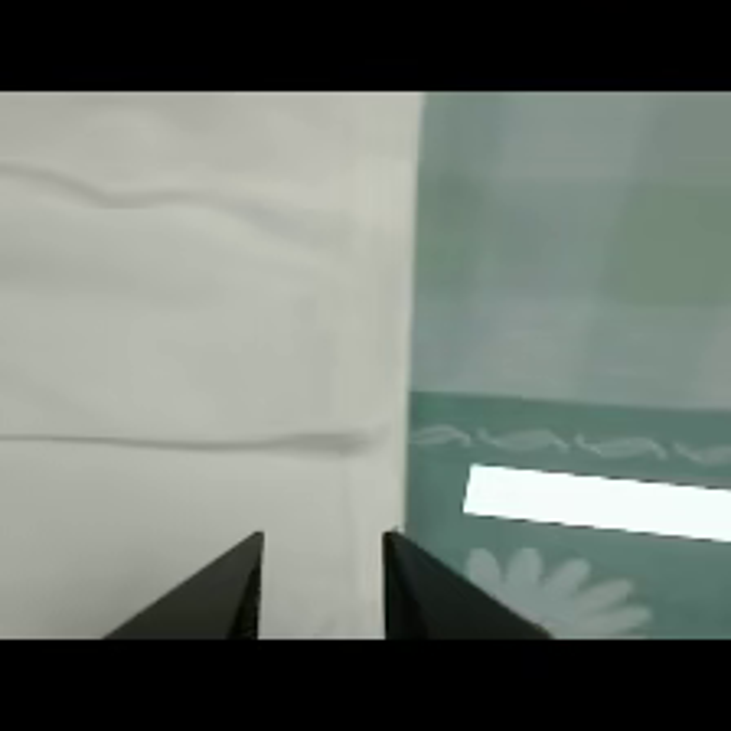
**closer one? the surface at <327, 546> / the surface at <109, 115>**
In the depth comparison of the surface at <327, 546> and the surface at <109, 115>, the closer one is the surface at <109, 115>.

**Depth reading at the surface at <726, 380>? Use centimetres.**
From the lens, the surface at <726, 380> is about 25.8 cm away.

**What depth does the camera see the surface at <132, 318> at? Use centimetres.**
The surface at <132, 318> sits 26.8 cm from the camera.

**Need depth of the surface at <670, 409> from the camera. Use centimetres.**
Relative to the camera, the surface at <670, 409> sits at a depth of 26.7 cm.

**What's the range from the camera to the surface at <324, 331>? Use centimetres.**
The camera sees the surface at <324, 331> at a depth of 26.3 cm.

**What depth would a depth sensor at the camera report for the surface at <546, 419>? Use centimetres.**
The surface at <546, 419> is at a depth of 27.5 cm.

